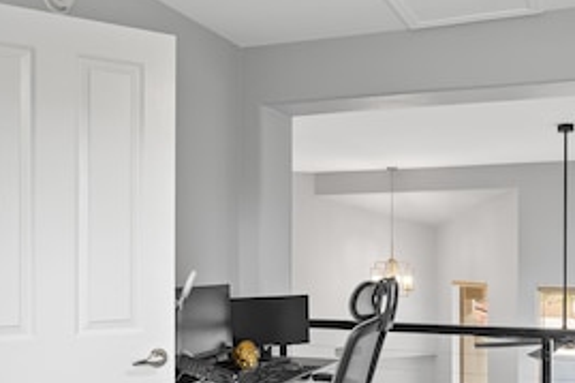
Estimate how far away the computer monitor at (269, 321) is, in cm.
353.1
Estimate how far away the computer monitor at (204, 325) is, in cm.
317.2
